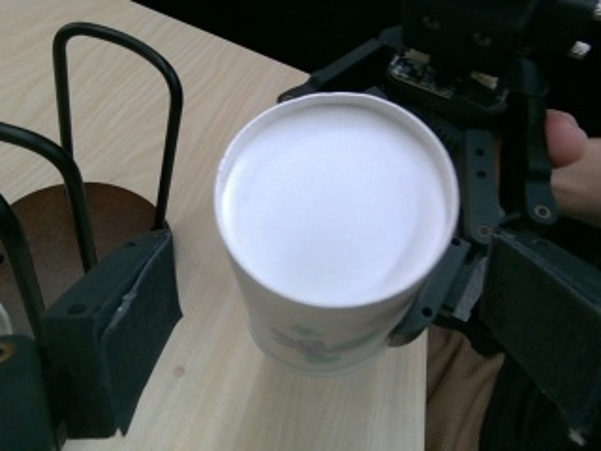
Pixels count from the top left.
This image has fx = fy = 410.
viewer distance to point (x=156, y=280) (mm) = 83
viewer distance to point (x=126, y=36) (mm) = 193
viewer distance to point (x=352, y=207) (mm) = 89
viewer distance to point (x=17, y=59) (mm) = 357
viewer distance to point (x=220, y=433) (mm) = 213
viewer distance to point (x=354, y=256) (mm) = 85
